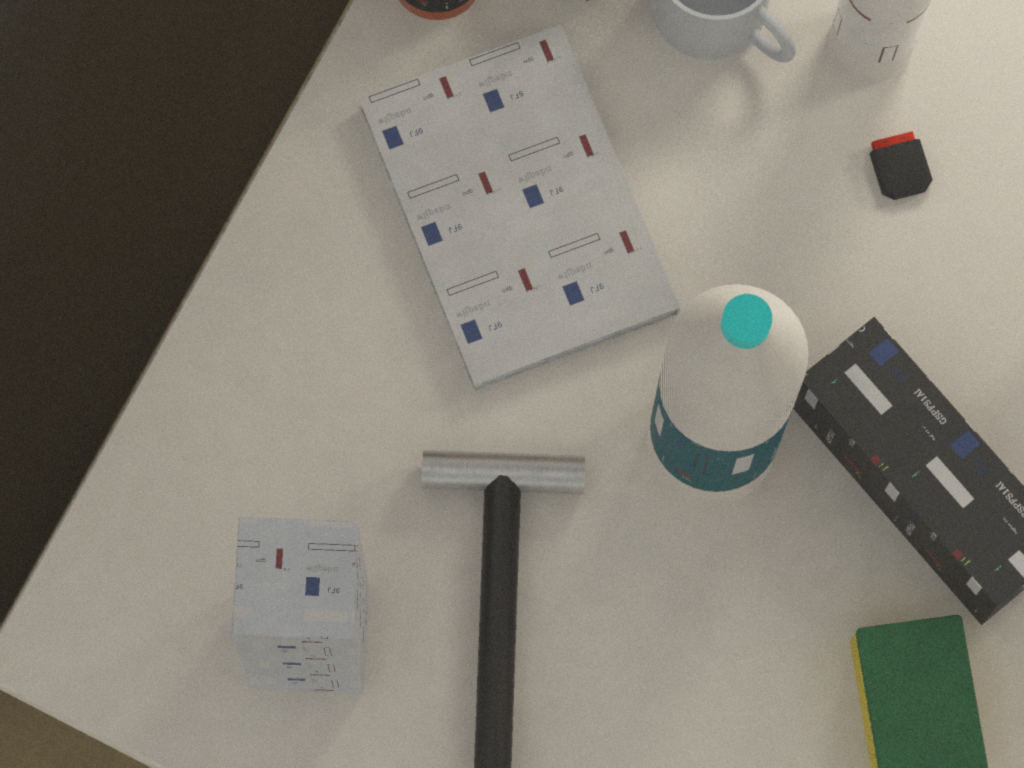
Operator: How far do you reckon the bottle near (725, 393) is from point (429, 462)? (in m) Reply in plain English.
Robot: Approximately 0.29 metres.
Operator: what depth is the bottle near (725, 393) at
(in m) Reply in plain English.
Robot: 2.04 metres or so.
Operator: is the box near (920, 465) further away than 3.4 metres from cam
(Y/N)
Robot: N
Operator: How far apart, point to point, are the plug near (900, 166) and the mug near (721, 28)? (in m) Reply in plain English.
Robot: 0.16 metres
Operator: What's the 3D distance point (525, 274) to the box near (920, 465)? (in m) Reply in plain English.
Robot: They're about 0.30 metres apart.
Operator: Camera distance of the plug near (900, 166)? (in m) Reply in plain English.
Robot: That's 2.33 metres.
